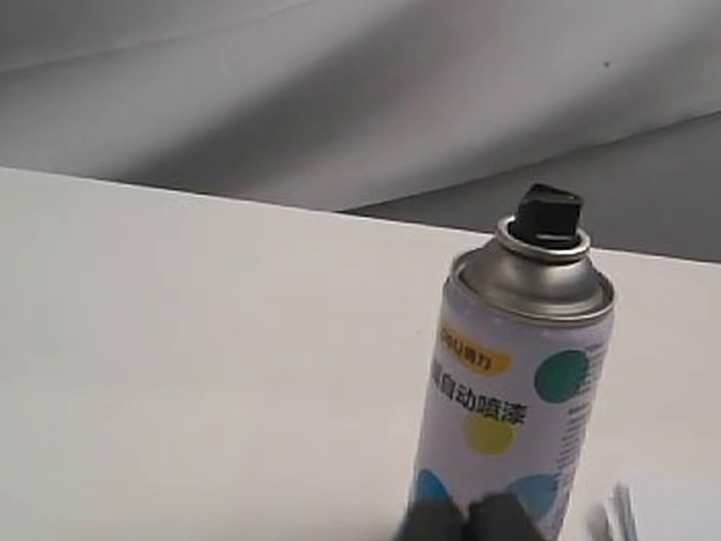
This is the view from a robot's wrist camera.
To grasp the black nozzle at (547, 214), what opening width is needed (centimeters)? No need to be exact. 2 cm
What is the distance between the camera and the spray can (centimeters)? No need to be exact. 32 cm
